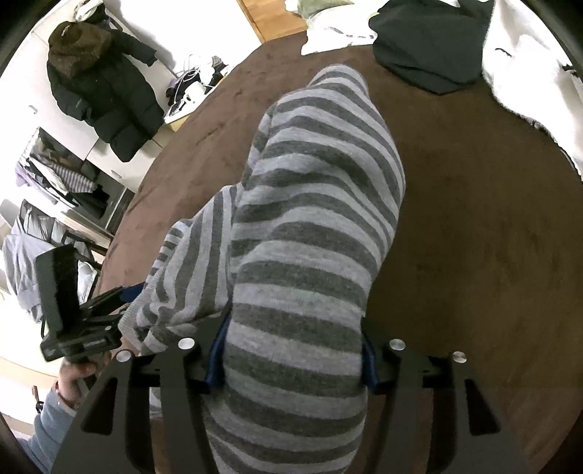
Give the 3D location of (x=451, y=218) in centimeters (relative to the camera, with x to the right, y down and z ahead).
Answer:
(15.7, -2.5, 17.7)

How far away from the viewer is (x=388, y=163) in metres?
0.112

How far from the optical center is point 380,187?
110 mm

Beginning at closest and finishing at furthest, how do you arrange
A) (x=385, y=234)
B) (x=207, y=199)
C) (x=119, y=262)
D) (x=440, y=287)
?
(x=385, y=234) < (x=440, y=287) < (x=207, y=199) < (x=119, y=262)

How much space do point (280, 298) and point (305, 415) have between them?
0.149ft

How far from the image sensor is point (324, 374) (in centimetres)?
6.8

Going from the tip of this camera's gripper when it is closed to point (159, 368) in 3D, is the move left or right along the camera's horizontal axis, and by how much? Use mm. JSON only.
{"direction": "left", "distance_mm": 50}

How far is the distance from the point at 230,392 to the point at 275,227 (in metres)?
0.072

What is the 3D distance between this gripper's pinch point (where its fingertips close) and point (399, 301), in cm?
10.6

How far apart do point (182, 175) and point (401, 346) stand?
1.510 feet

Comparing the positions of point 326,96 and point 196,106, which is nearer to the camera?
point 326,96

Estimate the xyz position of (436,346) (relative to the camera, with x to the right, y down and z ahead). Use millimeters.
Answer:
(123, 87, 146)

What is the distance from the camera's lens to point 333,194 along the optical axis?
99 mm

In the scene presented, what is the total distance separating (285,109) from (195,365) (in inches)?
5.68

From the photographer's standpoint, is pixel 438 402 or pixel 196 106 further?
pixel 196 106

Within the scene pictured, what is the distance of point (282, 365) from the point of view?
69 millimetres

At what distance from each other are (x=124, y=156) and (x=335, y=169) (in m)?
1.405

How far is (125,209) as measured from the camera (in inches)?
60.54

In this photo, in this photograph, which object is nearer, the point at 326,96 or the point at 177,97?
the point at 326,96

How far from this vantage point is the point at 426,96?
0.791ft

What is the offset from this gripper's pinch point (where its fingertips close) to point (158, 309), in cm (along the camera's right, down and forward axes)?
(-10.8, 1.7, 2.5)

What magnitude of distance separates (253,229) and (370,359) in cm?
8.0

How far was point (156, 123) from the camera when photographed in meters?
1.050

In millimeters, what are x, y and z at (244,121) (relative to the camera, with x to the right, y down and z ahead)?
(-91, -241, 392)

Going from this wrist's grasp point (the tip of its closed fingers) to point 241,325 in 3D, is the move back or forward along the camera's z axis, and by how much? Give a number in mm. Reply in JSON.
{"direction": "back", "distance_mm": 49}

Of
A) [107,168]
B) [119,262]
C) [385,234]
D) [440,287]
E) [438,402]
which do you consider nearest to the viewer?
[438,402]

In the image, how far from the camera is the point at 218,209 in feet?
0.635
